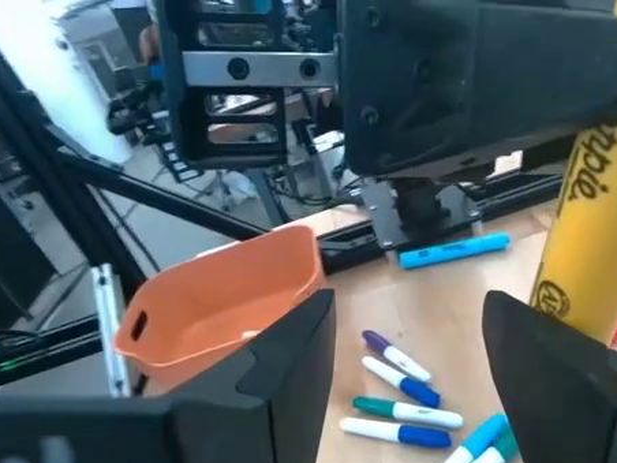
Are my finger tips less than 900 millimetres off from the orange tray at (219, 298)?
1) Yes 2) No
1) Yes
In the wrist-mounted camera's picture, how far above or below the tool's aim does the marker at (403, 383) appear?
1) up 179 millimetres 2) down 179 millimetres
2) down 179 millimetres
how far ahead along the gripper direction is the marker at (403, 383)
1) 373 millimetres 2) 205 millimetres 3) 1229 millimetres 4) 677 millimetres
2) 205 millimetres
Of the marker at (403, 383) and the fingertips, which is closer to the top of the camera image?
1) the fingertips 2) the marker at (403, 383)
1) the fingertips
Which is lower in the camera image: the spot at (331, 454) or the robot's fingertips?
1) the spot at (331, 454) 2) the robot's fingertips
1) the spot at (331, 454)
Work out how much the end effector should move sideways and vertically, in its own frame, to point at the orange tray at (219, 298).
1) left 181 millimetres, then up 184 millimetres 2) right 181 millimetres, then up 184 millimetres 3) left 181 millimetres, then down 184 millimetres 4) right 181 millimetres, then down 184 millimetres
3) left 181 millimetres, then down 184 millimetres
